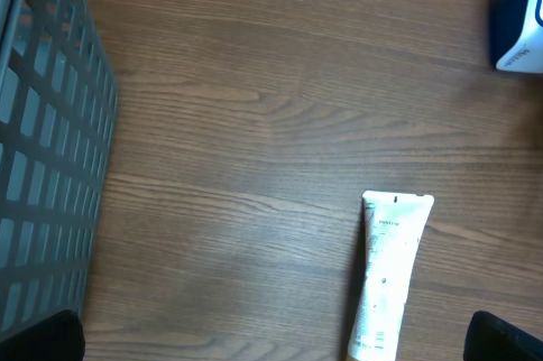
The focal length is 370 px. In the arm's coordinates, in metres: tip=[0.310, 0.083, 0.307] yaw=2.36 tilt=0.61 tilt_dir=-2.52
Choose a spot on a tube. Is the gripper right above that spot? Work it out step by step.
Tube: at (395, 211)
Going straight down, the gripper lands at: (235, 272)
Gap right in the image ≈ 0.171 m
Gap up in the image ≈ 0.069 m
Image right, in the arm's axes = (cos(yaw), sin(yaw)) = (cos(2.36), sin(2.36)) = (-0.710, 0.704)
Image up, in the arm's axes = (-sin(yaw), cos(yaw)) = (-0.704, -0.710)
Move = gap right × image right + gap up × image up = 0.171 × (-0.710, 0.704) + 0.069 × (-0.704, -0.710) = (-0.170, 0.071) m
Goal = tip + move = (0.310, 0.083) + (-0.170, 0.071) = (0.140, 0.154) m
Distance to move = √((-0.170)² + 0.071²) = 0.184 m
Lined up (within 0.02 m)? 0.184 ≥ 0.02, so no
